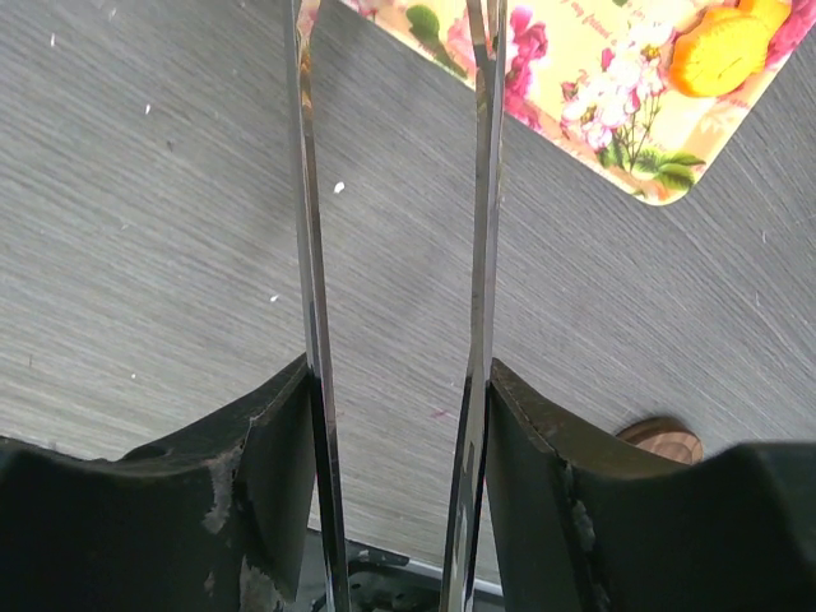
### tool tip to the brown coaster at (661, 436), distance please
About 27.8 cm.

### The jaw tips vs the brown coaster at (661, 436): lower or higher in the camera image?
Higher.

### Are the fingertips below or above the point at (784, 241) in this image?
Below.

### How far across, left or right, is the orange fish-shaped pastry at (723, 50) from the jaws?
14.2 cm right.

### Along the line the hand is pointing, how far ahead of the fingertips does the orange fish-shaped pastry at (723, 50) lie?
About 14.7 cm.

